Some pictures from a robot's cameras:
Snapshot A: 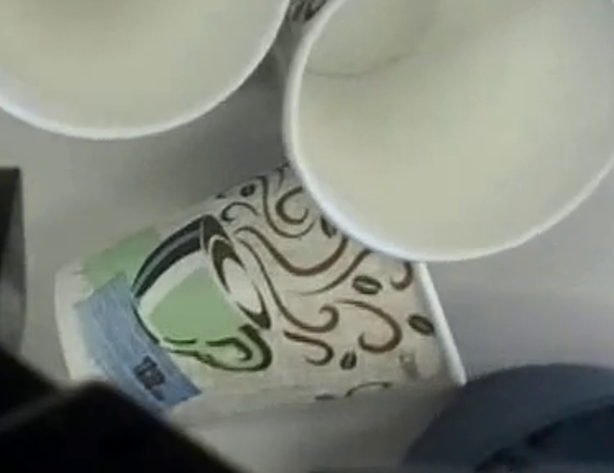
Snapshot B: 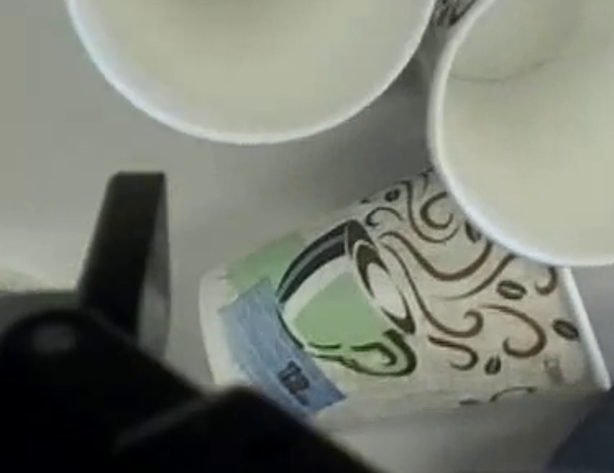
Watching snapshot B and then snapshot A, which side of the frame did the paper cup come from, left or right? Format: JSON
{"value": "right"}

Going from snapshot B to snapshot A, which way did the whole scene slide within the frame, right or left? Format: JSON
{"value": "left"}

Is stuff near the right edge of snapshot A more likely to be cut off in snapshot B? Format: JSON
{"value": "yes"}

